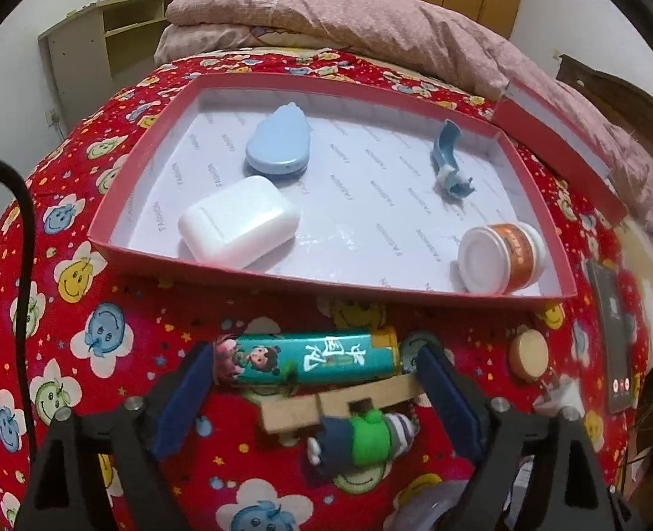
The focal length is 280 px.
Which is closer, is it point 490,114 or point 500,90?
point 490,114

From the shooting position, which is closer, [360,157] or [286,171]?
[286,171]

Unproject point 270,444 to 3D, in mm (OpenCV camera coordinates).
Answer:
(-23, 75, 98)

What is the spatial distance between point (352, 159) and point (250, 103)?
104 millimetres

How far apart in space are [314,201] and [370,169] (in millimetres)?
53

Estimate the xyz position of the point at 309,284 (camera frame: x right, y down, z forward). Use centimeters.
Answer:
(-0.7, 0.7, 10.7)

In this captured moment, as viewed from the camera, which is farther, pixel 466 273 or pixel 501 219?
pixel 501 219

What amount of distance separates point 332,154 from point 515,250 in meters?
0.133

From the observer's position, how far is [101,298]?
0.367ft

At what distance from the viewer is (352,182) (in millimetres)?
174

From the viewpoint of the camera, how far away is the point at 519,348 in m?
0.128

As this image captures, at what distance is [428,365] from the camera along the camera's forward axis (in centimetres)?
9.9

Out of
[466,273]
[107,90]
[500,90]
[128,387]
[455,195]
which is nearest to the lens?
[128,387]

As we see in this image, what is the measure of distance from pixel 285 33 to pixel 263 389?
71.2 cm

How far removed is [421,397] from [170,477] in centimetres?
12.2

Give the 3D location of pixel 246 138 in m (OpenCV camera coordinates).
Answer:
(-0.057, -0.092, 0.181)

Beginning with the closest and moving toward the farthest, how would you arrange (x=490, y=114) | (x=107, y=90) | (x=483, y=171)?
1. (x=483, y=171)
2. (x=490, y=114)
3. (x=107, y=90)

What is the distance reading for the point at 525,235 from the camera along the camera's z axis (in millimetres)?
125

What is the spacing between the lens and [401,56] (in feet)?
1.673

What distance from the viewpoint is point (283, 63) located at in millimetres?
326

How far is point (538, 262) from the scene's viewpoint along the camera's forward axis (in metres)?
0.124

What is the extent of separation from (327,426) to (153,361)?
0.272 ft

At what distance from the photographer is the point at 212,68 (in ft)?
1.034
